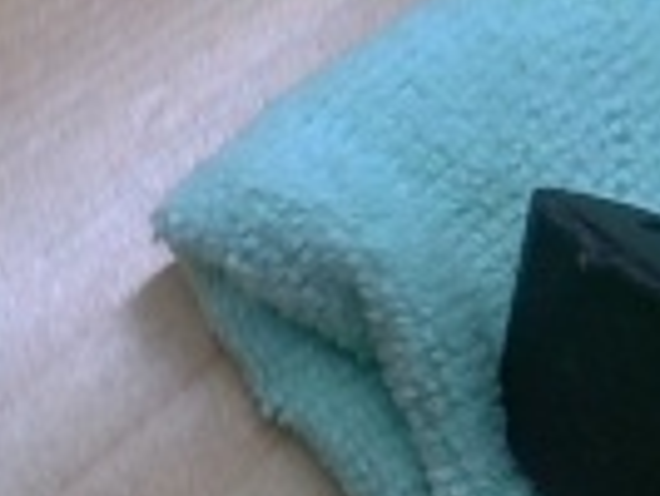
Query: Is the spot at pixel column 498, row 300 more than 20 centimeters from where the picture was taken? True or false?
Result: False.
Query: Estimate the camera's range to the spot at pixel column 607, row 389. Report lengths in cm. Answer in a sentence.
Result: Looking through the camera, the spot at pixel column 607, row 389 is about 9.2 centimeters away.
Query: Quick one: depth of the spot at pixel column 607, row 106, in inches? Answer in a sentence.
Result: The range from the camera to the spot at pixel column 607, row 106 is 4.7 inches.
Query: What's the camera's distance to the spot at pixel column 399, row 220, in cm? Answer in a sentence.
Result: From the lens, the spot at pixel column 399, row 220 is about 10.5 centimeters away.
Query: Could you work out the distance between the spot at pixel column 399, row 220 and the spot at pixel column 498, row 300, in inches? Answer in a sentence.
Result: The spot at pixel column 399, row 220 and the spot at pixel column 498, row 300 are 0.5 inches apart.
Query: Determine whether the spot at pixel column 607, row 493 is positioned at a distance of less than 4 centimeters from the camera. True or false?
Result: False.
